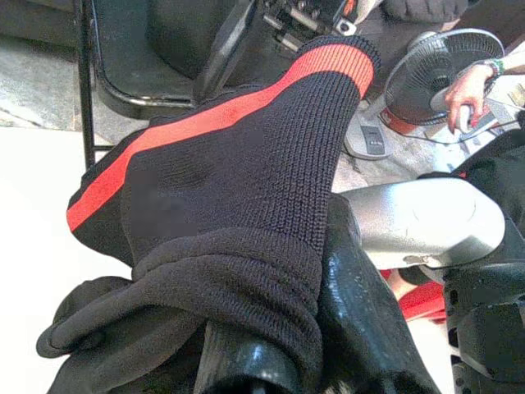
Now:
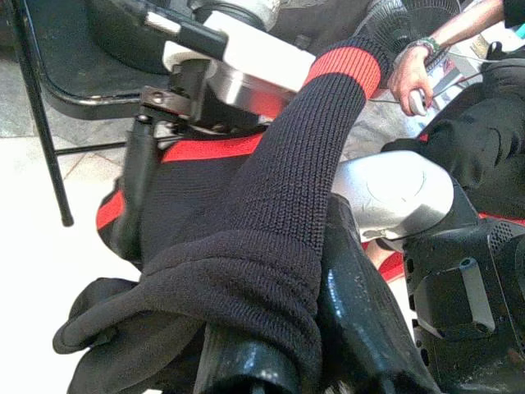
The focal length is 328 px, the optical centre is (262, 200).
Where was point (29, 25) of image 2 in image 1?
[94, 25]
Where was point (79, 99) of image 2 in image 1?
[131, 98]
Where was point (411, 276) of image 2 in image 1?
[454, 308]
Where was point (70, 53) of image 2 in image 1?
[128, 55]
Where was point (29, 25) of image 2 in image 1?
[93, 26]
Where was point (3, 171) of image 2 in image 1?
[42, 160]
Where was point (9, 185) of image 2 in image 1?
[45, 175]
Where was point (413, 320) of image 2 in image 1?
[454, 356]
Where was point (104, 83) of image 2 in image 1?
[156, 86]
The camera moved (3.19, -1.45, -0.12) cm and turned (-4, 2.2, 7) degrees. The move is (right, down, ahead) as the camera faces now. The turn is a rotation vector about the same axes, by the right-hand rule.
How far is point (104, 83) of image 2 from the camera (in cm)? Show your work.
Same point in image 1: (156, 86)
Lens distortion: small
Corrected for the turn = (156, 86) rotated by (4, -2.2, -7) degrees = (124, 73)
Disparity in x = 124 - 104 = 20 px
Pixels from centre = 124 - 262 = -138 px
Depth = (focal length * move right - pixels from centre * move ahead) / disparity = (328 * 3.19 - (-138) * (-0.12)) / 20 = (1046.32 - 16.56) / 20 = 1029.76 / 20 = 51.5 cm
